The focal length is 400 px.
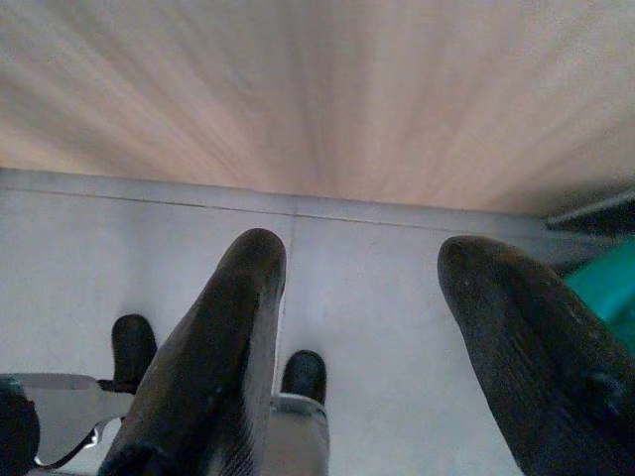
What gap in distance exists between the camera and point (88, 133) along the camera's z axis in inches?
18.27

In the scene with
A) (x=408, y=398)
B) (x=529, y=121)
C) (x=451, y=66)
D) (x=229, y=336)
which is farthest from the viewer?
(x=408, y=398)

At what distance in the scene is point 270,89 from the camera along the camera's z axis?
1.027ft

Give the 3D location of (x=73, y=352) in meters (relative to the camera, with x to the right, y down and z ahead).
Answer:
(-0.410, 0.201, 0.665)

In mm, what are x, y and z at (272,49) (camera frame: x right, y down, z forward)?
(-29, -120, 256)

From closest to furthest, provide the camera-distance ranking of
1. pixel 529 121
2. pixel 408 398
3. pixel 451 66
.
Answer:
1. pixel 451 66
2. pixel 529 121
3. pixel 408 398

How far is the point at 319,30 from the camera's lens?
0.230 metres

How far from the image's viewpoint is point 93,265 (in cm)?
67.8

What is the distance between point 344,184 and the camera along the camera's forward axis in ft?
1.887

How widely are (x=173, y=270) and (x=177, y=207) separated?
108mm

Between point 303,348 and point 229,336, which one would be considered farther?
point 303,348

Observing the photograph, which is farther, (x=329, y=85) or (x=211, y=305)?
(x=329, y=85)

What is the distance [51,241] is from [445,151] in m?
0.665

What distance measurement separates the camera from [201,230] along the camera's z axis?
0.678m

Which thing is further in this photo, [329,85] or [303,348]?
[303,348]

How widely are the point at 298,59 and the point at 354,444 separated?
0.582 m

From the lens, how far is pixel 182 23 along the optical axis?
0.241 meters

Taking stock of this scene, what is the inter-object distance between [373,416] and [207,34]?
1.918 ft

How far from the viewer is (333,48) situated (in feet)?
0.806

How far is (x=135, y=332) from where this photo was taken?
63.2 centimetres

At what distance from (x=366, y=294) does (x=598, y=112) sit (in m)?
0.427

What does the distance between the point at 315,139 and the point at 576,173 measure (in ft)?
0.919

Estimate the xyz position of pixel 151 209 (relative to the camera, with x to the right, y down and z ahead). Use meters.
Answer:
(-0.286, -0.041, 0.684)
